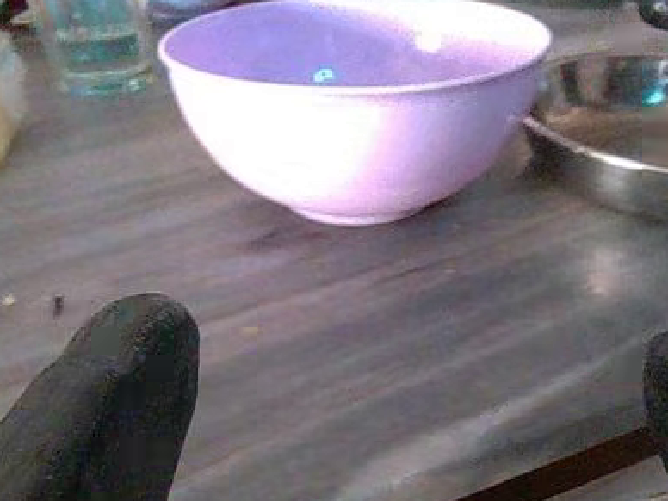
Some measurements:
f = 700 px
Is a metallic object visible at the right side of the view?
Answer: Yes, a shiny metallic vessel is partly visible at the right.
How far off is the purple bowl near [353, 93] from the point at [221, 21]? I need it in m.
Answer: 0.116 metres
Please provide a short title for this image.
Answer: Tabletop Before a Robotic Gripper
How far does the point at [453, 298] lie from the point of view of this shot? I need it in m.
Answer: 0.218 metres
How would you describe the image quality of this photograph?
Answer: Grainy and somewhat blurry
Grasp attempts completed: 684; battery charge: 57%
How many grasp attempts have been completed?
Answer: 684 grasp attempts
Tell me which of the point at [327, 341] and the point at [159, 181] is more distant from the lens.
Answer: The point at [159, 181]
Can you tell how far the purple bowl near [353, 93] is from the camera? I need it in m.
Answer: 0.200 metres
